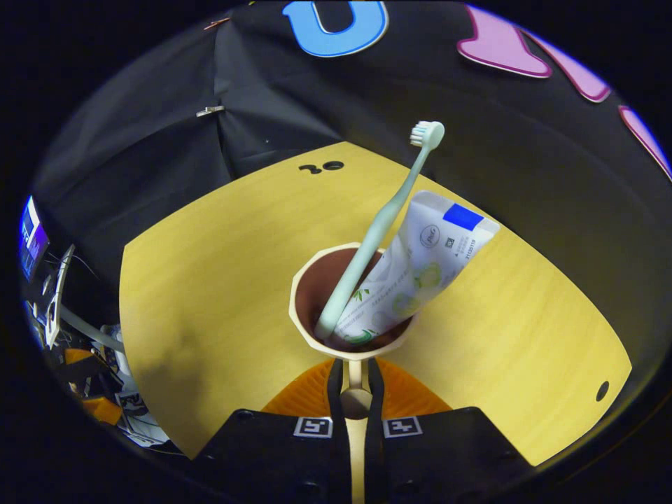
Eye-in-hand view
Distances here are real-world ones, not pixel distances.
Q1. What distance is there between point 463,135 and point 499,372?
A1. 43.8 cm

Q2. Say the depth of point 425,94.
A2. 28.8 cm

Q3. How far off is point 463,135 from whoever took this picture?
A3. 30.5 cm

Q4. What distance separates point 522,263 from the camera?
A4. 30.5 cm

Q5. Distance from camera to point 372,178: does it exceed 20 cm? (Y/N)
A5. Y

